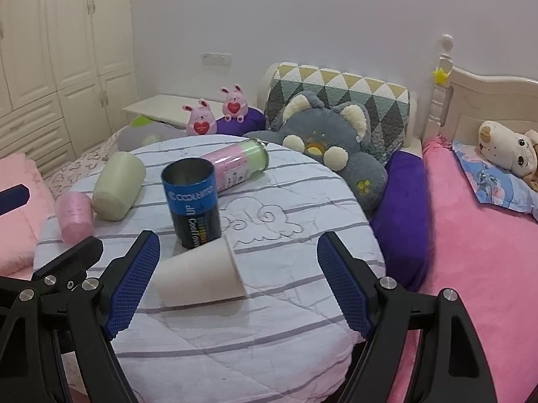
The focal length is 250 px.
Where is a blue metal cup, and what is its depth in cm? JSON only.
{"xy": [192, 202], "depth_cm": 26.7}
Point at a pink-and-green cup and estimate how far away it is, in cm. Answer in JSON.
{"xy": [240, 163], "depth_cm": 40.1}
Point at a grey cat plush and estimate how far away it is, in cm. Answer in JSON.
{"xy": [329, 137], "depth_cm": 87.4}
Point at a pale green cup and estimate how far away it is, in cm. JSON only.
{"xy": [118, 187], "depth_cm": 34.3}
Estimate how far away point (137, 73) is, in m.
1.92
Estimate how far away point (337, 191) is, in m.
0.40
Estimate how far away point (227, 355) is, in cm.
18.7
